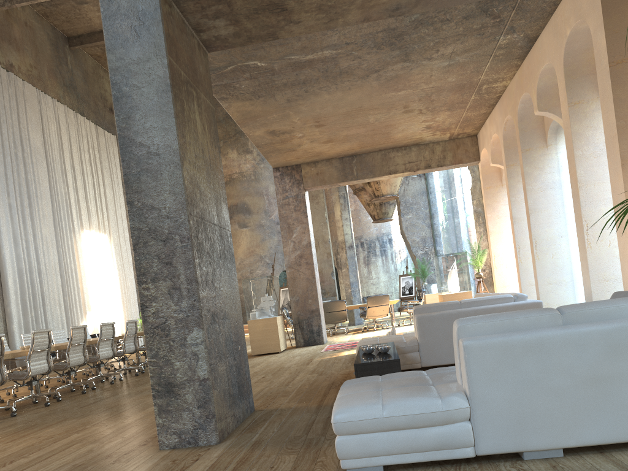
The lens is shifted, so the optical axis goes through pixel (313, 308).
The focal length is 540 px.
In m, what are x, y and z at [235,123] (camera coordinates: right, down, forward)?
(-3.68, -8.63, 25.18)

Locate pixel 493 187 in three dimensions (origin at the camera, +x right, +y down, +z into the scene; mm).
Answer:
(3662, -2458, 11001)

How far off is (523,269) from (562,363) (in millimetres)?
6989

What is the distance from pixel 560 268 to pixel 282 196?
5.79 meters

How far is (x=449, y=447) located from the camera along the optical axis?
2.67m

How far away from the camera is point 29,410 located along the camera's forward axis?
6.93m

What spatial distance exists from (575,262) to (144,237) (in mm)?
27793

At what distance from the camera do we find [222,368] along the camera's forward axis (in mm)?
4088

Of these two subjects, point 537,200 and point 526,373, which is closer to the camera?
point 526,373

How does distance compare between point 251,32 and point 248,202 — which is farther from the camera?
point 248,202

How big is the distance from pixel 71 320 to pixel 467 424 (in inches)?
659

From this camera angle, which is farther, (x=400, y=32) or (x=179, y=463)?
(x=400, y=32)

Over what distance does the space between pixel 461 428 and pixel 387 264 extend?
22.3 metres

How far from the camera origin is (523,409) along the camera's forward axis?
8.60 ft

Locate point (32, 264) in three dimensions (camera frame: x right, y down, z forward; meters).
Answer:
(-8.06, -1.27, 15.45)

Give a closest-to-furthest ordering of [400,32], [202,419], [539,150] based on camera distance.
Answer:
[202,419]
[400,32]
[539,150]

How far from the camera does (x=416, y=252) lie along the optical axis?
1750 cm

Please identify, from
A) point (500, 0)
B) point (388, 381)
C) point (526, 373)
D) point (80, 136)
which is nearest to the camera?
point (526, 373)

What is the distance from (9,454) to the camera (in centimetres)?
436

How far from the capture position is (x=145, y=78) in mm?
3785

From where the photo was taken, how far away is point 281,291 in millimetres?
17162

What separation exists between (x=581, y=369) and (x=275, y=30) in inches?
147

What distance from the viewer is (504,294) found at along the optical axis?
647cm
